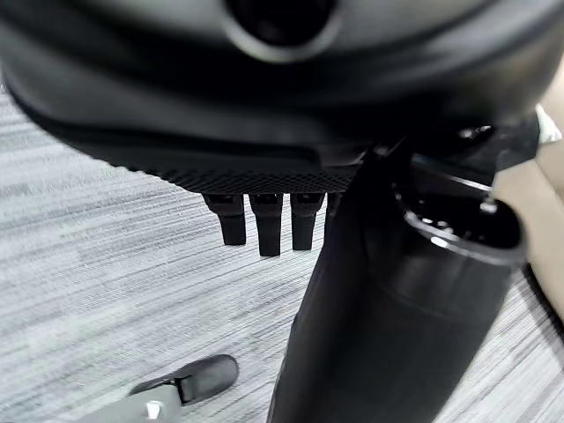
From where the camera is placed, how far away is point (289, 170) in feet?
0.237

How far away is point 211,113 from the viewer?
0.211 feet

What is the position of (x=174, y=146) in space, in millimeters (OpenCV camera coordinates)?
(-33, -20, 73)

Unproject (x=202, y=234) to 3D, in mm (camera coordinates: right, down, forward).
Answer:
(-215, 31, 622)

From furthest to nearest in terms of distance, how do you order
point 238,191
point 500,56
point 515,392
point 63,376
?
point 515,392 → point 63,376 → point 238,191 → point 500,56

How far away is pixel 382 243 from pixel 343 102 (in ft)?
0.084

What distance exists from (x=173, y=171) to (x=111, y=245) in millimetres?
594

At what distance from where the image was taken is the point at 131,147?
0.242 feet

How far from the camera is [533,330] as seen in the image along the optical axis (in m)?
0.890

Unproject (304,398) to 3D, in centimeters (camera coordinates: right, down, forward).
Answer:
(0.3, 5.5, 8.3)

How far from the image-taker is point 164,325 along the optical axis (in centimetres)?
54.7

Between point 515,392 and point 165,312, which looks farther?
point 515,392

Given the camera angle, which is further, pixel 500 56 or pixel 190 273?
pixel 190 273

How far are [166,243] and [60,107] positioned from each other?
58.2cm

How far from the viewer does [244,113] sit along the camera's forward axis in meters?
0.063

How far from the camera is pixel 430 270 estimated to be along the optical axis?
43 mm

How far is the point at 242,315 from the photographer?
59.7 centimetres

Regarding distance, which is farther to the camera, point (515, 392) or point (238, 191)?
point (515, 392)

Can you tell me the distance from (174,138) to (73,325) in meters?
0.624

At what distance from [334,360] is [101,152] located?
0.085 meters

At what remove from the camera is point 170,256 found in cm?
58.9

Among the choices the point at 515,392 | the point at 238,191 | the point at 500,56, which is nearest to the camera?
the point at 500,56

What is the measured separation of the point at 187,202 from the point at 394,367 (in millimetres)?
642
